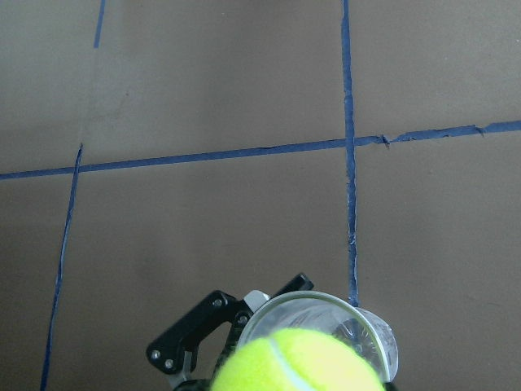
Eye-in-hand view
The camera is 406 millimetres above the work surface.
